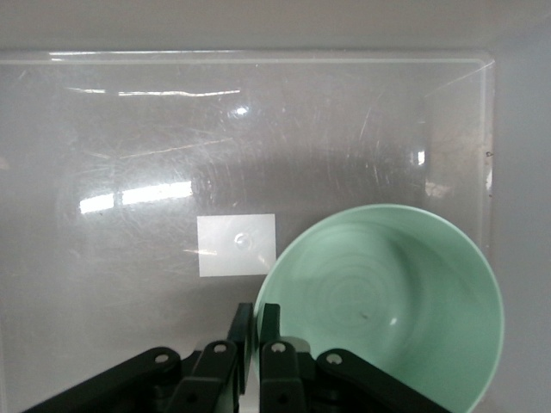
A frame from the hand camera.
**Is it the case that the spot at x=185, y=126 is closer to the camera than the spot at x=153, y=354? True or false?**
false

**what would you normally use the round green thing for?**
it's normally used for holding food, like soup or cereal.

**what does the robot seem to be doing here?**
grasping or releasing a bowl by its rim

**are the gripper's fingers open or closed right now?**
nearly closed, with just a small gap

